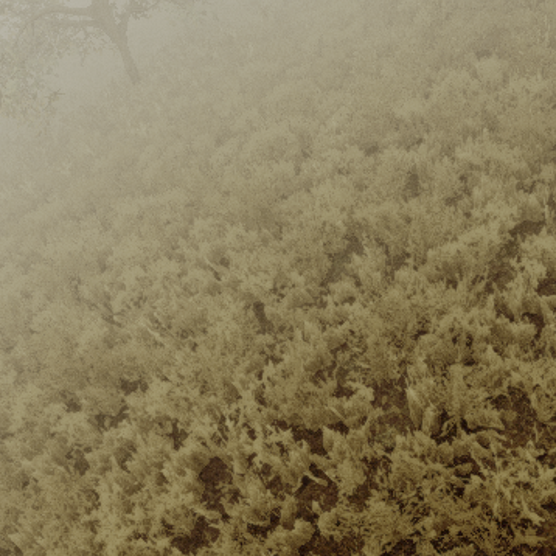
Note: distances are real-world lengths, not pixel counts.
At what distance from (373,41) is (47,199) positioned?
779 centimetres

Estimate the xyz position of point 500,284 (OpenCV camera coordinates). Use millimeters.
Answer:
(2228, 97, 4957)

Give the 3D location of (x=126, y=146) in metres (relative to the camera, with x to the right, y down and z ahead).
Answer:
(-2.98, -2.50, 10.40)

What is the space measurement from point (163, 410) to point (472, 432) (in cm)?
286

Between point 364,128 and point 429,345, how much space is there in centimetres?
437

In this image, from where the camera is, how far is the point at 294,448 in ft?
13.7

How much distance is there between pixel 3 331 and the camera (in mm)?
7324

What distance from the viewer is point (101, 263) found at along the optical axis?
8418 millimetres

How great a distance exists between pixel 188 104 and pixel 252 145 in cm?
411

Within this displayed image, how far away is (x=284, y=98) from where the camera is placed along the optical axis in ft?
29.1

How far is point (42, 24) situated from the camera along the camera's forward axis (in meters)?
13.8

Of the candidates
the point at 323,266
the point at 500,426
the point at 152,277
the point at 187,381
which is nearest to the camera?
the point at 500,426

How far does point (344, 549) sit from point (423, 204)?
3.55 meters

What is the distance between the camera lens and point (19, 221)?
36.0ft

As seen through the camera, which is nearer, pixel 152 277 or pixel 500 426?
pixel 500 426

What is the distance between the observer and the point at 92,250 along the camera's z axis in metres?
8.42

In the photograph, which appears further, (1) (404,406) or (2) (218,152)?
(2) (218,152)

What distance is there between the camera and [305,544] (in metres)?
3.67

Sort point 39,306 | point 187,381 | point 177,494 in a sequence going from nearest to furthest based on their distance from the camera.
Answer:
1. point 177,494
2. point 187,381
3. point 39,306

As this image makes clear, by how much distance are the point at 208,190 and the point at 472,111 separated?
12.9 feet

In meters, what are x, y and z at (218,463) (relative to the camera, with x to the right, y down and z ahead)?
(-0.57, 1.80, 4.57)

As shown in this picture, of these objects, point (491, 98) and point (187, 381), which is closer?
point (187, 381)

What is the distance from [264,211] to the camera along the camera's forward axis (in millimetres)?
7092
